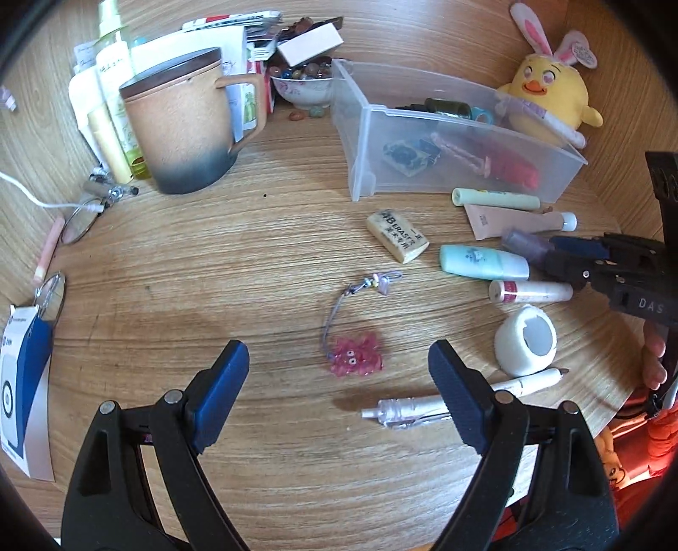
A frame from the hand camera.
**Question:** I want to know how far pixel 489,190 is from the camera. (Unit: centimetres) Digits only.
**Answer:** 20.7

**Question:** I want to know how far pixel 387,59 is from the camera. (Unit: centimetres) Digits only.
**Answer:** 29.3

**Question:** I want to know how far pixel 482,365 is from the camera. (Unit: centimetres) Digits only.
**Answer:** 13.1

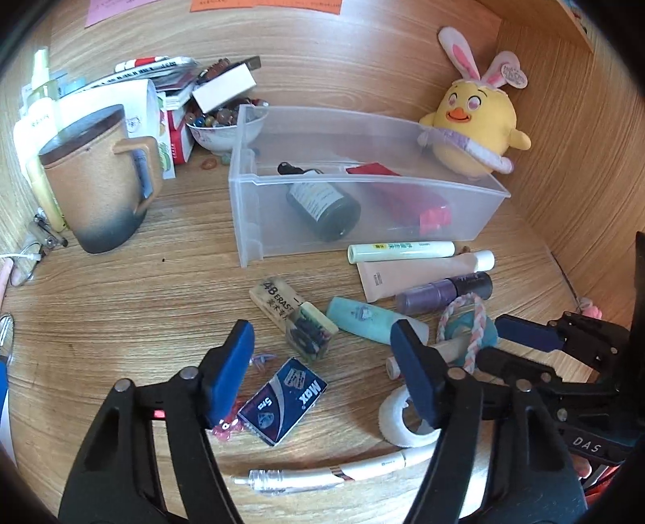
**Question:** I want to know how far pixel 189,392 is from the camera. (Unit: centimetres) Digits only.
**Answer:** 6.3

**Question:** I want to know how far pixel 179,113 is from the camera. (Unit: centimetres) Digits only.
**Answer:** 21.3

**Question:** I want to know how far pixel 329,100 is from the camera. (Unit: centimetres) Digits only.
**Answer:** 33.8

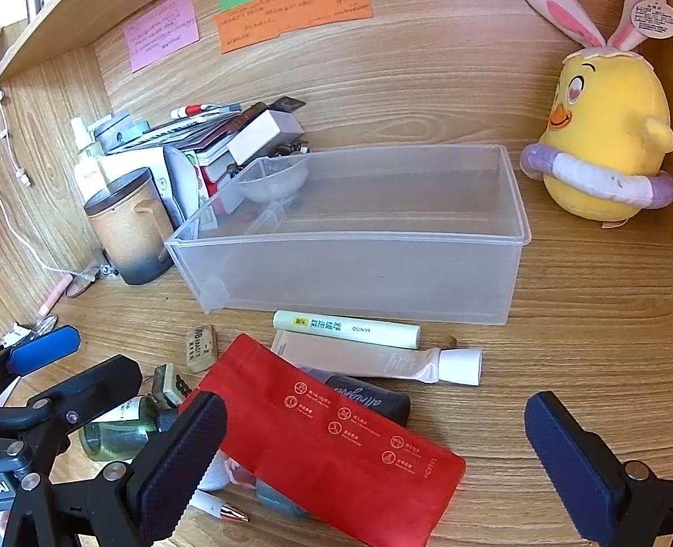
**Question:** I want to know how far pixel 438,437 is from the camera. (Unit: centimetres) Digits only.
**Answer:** 17.1

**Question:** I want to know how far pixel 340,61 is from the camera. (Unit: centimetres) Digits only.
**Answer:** 38.2

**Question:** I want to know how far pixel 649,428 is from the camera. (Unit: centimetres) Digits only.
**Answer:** 12.7

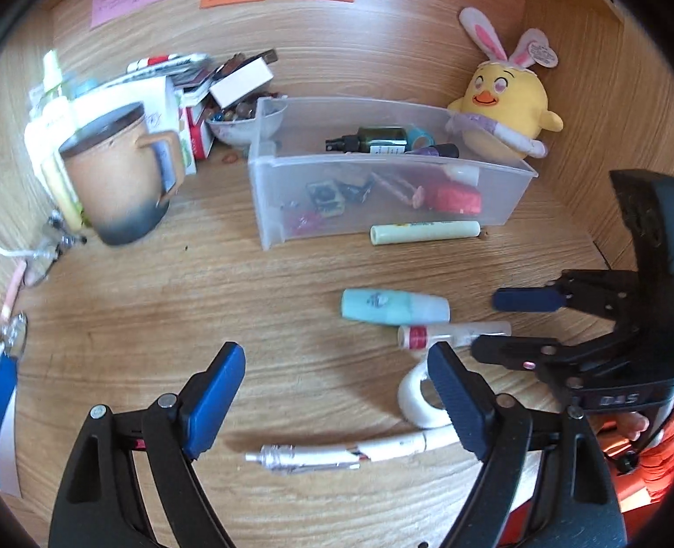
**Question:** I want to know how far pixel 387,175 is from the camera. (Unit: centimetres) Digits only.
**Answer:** 18.0

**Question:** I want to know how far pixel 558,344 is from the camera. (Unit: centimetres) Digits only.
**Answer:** 10.2

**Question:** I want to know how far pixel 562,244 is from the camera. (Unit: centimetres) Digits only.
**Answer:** 25.4

